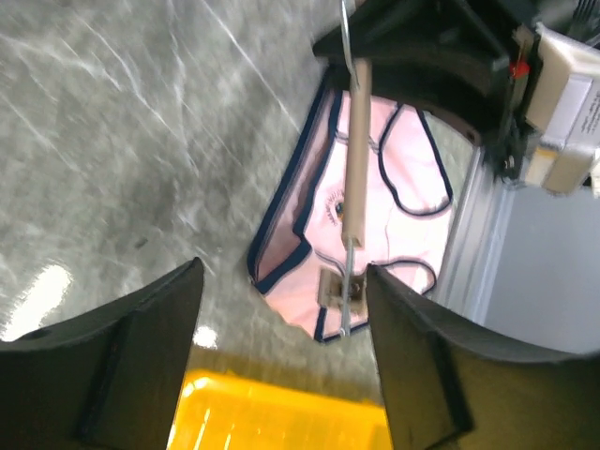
The forward offset of the underwear at 398,250 from the gripper's fingertips along the approach axis is 15.9 cm.
